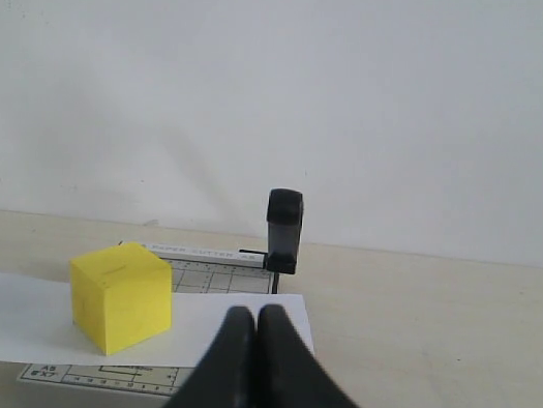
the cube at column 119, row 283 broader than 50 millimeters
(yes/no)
yes

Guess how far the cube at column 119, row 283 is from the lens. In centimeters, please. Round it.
In this image, the depth of the cube at column 119, row 283 is roughly 39 centimeters.

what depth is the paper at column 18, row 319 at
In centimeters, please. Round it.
The range from the camera to the paper at column 18, row 319 is 44 centimeters.

